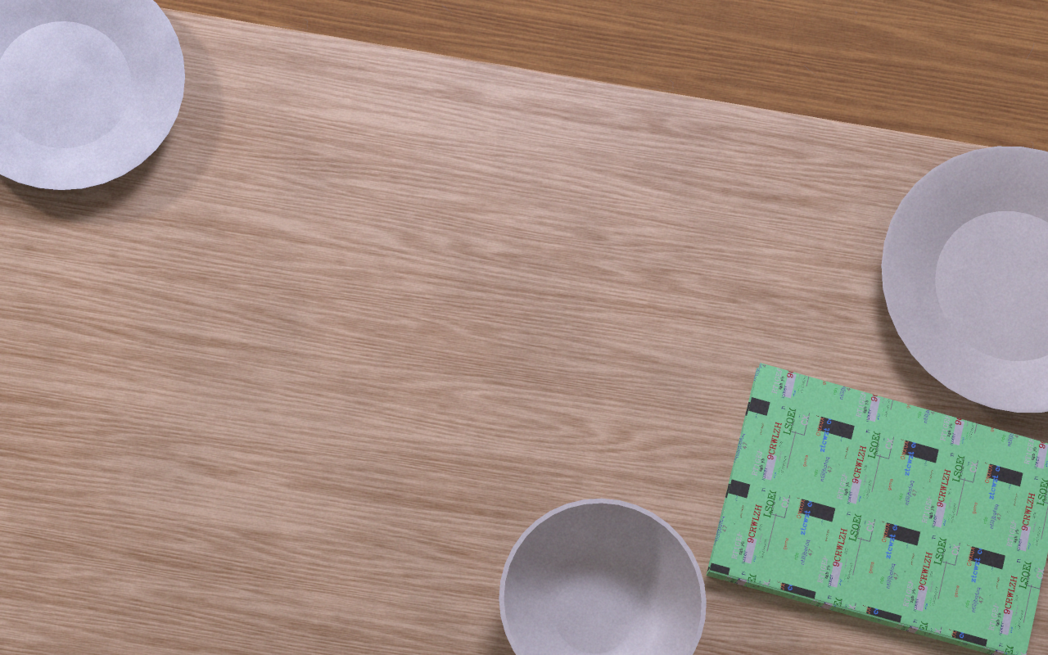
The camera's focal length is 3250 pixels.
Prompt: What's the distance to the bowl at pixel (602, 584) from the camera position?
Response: Estimated at 2.03 m.

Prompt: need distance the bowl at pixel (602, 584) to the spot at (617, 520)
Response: Estimated: 0.04 m.

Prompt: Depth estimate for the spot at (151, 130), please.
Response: I'd say 2.07 m.

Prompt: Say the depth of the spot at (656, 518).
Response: The depth is 2.00 m.

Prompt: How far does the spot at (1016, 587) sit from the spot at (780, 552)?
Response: I'd say 0.15 m.

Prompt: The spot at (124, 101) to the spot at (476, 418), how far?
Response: Around 0.31 m.

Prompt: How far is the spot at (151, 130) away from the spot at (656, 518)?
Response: approx 0.41 m

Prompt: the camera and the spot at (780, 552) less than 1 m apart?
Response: no

